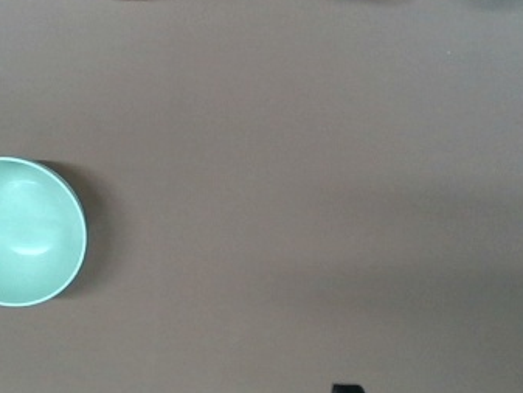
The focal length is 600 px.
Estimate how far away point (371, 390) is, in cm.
59.5
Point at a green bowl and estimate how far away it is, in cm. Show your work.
Location: (6, 215)
Edge pixels: (9, 157), (9, 305)
Size in pixels = 305 - 157 = 148 px
True size ≈ 13.3 cm
Depth = focal length * true size / size in pixels = 600 * 13.3 / 148 = 53.9 cm
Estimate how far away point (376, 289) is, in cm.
57.2
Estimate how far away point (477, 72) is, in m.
0.53
